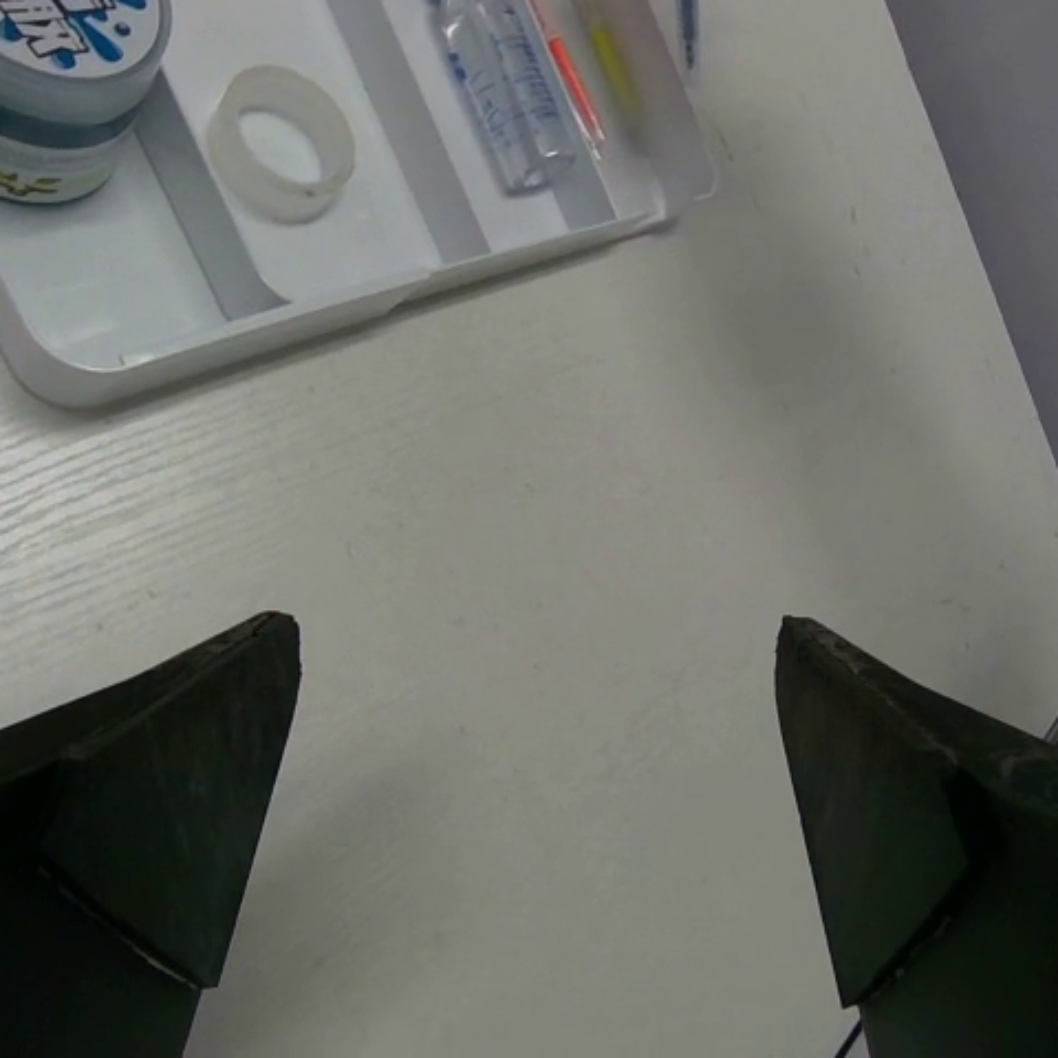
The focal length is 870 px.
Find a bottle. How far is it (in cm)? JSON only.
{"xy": [494, 56], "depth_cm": 38.2}
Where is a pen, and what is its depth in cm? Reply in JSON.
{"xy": [567, 67], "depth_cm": 43.2}
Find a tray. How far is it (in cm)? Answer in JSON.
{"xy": [135, 287], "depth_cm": 29.4}
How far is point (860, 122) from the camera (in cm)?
61.7
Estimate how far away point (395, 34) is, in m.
0.345
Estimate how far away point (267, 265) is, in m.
0.323
